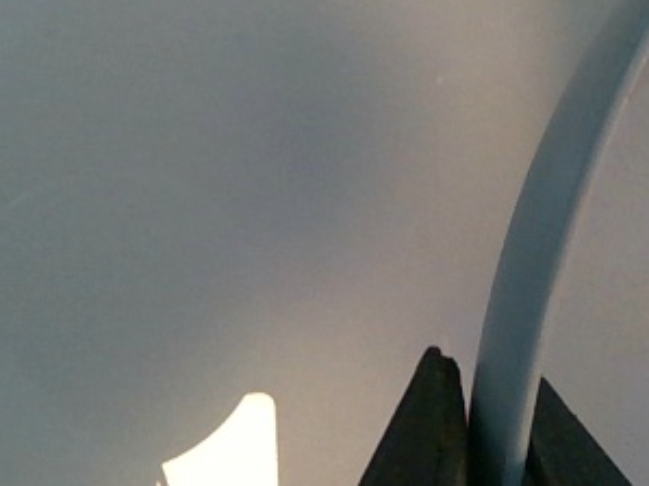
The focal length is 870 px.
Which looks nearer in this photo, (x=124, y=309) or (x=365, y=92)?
(x=124, y=309)

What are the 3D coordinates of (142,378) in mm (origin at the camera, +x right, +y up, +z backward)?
(-65, -49, -324)

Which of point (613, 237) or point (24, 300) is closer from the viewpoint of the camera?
point (613, 237)

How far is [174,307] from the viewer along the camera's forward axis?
0.332 metres

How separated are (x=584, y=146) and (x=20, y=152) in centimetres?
26.2

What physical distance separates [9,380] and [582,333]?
0.766 ft

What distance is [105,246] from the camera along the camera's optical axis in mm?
321

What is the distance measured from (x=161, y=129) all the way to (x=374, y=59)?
4.07 inches

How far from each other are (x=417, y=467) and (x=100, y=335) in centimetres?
25.5

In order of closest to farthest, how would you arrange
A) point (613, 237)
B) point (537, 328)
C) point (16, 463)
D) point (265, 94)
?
1. point (537, 328)
2. point (613, 237)
3. point (16, 463)
4. point (265, 94)

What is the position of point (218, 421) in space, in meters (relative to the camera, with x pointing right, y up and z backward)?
(-0.040, -0.067, -0.336)

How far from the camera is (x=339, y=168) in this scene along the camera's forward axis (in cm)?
36.9

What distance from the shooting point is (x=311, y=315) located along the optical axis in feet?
1.174

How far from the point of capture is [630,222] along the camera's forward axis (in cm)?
12.1

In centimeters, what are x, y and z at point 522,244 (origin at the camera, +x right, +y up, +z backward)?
(2.0, 0.0, -8.6)

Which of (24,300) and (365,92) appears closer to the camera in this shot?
(24,300)

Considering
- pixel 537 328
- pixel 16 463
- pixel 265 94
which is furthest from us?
pixel 265 94

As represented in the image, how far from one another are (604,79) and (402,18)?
1.043 ft

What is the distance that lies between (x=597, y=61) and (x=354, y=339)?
0.937 ft

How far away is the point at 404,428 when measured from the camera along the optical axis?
0.273 feet

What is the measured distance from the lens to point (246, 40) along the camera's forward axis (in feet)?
1.163

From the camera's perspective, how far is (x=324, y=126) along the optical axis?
36.8cm

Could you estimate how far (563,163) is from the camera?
0.084m
